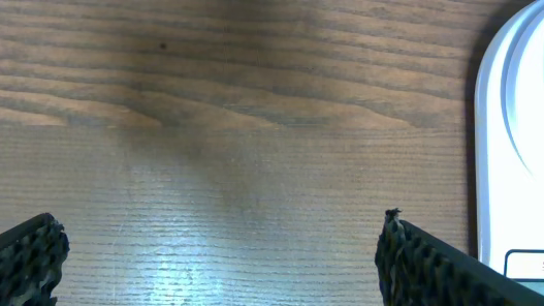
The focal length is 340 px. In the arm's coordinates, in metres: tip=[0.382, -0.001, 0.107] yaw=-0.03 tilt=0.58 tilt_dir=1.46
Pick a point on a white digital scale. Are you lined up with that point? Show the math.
White digital scale: pixel (515, 77)
Going straight down, the gripper lands at: (213, 196)
Gap right in the picture ≈ 0.174 m
Gap up in the picture ≈ 0.071 m
Picture right, in the arm's axes = (cos(yaw), sin(yaw)) = (cos(-0.03), sin(-0.03)) = (1.000, -0.030)
Picture up, in the arm's axes = (-sin(yaw), cos(yaw)) = (0.030, 1.000)
Move = gap right × picture right + gap up × picture up = 0.174 × (1.000, -0.030) + 0.071 × (0.030, 1.000) = (0.176, 0.066) m
New position = tip + move = (0.382, -0.001) + (0.176, 0.066) = (0.558, 0.065) m
Length of the move = √(0.176² + 0.066²) = 0.188 m
Lined up (within 0.02 m)? 0.188 ≥ 0.02, so no
